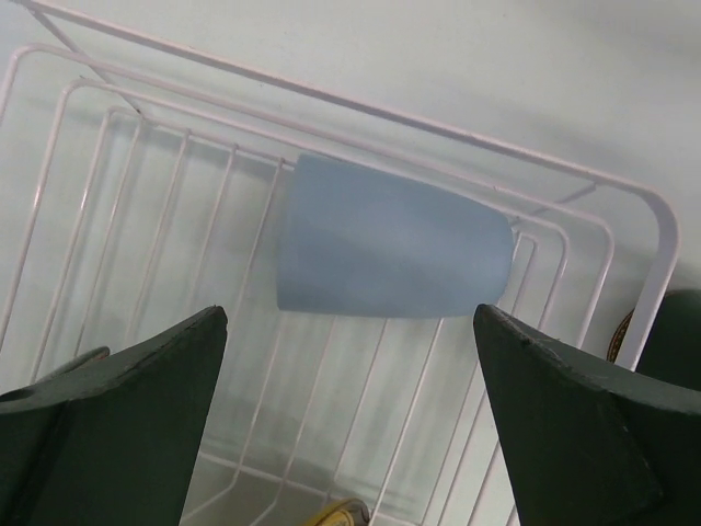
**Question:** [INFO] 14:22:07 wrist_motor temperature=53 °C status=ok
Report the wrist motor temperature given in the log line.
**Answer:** The wrist motor temperature is 53 °C.

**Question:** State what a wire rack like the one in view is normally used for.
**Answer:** Holding or drying dishes

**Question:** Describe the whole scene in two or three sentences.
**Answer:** A light-blue, cup-shaped object lies on its side in a pale wire rack on a white surface. Two dark gripper fingers reach in from the lower left and lower right. Part of something yellow and dark shows at the bottom edge, and a dark object sits at the right edge.

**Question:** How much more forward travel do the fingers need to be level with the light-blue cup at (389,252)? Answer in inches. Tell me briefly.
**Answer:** About 1.8 inches along the axis.

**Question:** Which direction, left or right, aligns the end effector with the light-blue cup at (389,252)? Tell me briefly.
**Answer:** I'm going with right.

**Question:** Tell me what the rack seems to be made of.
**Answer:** It seems to be made of metal wire with a pale coating.

